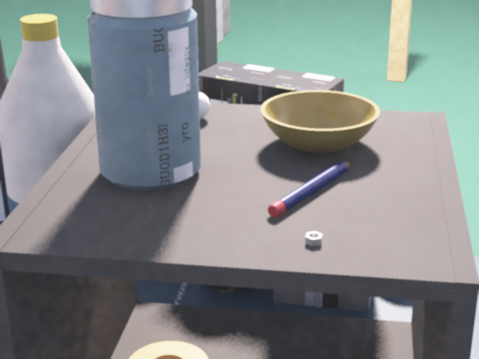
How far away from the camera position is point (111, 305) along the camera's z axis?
0.784 metres

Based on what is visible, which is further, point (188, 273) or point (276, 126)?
point (276, 126)

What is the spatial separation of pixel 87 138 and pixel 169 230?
0.584 ft

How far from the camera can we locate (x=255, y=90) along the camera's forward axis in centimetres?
90.3

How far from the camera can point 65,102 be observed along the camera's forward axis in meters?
0.732

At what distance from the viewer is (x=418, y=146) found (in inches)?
26.79

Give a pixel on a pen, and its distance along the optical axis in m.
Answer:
(307, 189), 0.592 m

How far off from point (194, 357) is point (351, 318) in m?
0.174

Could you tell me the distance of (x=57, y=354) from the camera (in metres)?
0.646

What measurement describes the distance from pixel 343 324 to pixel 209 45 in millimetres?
2364

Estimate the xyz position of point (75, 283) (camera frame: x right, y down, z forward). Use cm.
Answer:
(-12.9, 8.2, 67.9)

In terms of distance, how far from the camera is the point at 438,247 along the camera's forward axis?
532 millimetres

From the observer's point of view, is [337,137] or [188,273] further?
[337,137]

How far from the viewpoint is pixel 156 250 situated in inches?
20.89

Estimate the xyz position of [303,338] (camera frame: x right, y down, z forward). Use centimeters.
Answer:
(6.0, 15.0, 81.8)

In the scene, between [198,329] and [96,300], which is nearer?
[96,300]

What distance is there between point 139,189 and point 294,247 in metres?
0.133

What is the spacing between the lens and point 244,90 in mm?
910
